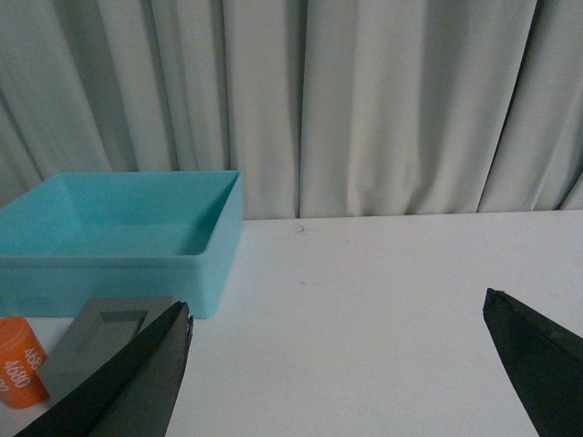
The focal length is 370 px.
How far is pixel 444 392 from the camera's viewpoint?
0.37 meters

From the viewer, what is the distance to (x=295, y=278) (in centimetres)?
52.7

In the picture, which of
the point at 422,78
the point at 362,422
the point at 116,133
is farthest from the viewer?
the point at 116,133

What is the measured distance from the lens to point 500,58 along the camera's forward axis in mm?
511

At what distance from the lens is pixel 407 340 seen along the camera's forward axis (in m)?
0.43

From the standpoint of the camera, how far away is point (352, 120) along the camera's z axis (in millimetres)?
554

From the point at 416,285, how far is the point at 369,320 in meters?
0.10

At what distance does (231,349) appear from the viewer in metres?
0.42

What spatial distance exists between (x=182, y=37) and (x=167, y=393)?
0.50 metres

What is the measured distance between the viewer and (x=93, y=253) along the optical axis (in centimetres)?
58.3

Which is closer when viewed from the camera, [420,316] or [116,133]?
[420,316]

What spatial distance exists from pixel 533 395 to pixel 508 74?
0.57 metres

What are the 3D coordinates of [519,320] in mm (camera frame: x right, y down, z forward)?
(54, 24, 85)

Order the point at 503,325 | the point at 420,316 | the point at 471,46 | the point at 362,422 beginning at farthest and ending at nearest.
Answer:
the point at 471,46 → the point at 420,316 → the point at 362,422 → the point at 503,325

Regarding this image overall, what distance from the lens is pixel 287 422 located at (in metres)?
0.35

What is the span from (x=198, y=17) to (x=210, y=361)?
42.7cm

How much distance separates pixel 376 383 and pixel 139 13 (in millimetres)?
539

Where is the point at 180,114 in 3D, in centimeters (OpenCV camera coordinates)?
(-16.6, -15.6, 55.1)

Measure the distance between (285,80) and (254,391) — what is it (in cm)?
41.7

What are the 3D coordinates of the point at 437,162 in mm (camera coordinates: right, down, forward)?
(244, -94, 614)

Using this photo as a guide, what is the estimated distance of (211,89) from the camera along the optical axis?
0.53m

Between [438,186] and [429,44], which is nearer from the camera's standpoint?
[429,44]
